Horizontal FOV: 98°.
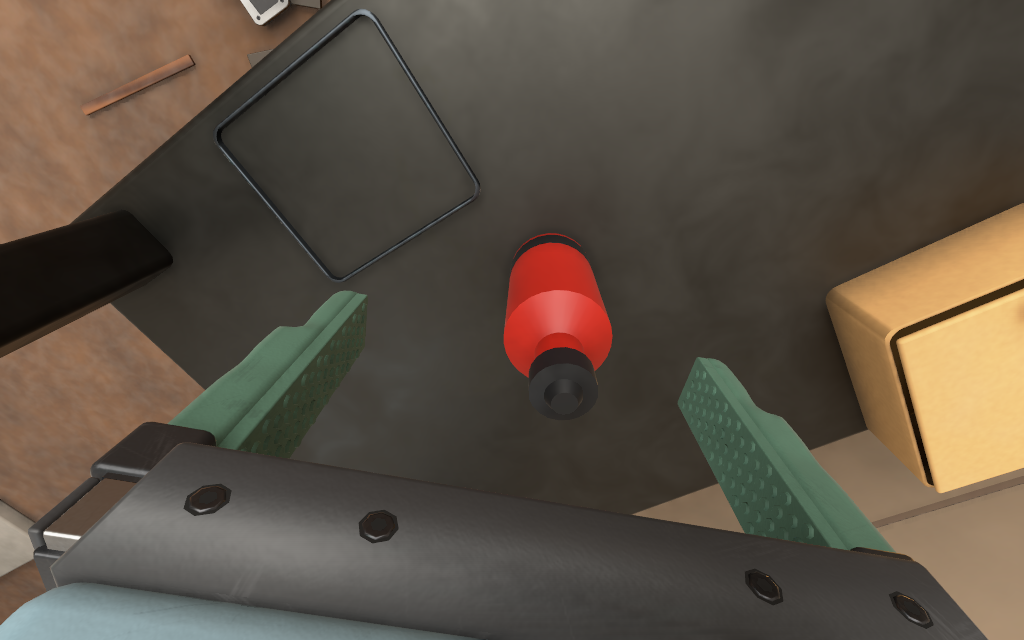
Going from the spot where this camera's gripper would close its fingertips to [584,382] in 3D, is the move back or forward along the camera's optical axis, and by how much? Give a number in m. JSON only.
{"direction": "forward", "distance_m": 0.047}

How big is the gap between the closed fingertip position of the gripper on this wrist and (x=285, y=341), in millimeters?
75

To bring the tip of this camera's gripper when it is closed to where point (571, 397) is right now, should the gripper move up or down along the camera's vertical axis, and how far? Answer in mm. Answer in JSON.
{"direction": "down", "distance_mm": 23}

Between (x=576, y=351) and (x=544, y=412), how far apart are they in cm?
3.2

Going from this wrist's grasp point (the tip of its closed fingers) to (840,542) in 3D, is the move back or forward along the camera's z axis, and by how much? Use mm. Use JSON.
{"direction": "back", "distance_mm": 66}

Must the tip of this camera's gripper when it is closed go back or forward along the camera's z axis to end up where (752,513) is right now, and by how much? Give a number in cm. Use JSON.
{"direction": "back", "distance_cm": 4.5}

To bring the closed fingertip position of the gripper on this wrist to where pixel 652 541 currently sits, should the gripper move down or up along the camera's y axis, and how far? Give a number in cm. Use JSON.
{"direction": "down", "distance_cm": 2.0}

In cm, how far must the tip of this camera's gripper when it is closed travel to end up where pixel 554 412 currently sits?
6.5

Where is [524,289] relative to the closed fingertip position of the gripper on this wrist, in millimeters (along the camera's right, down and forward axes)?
(1, -28, 99)

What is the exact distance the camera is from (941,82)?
0.28 metres

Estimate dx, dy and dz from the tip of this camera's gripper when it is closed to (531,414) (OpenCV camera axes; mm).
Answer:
(11, 75, 252)

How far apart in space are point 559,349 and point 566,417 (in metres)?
0.03

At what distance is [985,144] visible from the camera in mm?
290

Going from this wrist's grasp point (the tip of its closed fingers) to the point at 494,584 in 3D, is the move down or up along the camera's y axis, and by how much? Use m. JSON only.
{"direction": "down", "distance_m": 0.020}

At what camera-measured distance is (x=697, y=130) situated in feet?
0.96

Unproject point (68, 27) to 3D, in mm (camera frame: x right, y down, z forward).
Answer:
(-989, -652, 995)

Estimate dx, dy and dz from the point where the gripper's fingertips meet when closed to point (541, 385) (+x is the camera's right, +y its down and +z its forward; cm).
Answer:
(0.7, 1.9, 4.9)

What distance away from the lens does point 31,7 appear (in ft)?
3.22

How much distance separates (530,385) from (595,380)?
0.03 meters

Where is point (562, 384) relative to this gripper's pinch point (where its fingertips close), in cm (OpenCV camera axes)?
(1.6, 1.8, 4.4)
